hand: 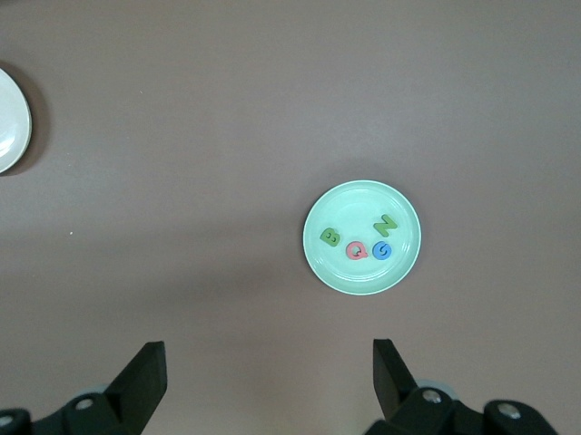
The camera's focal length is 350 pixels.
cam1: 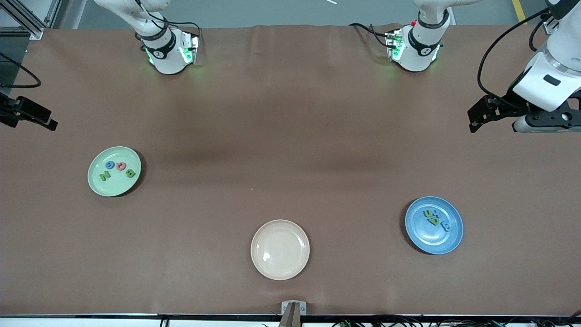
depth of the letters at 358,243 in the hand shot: 24.1 inches.
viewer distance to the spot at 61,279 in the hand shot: 25.4 inches.
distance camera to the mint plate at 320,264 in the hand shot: 24.1 inches.
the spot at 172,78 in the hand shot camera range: 23.1 inches.
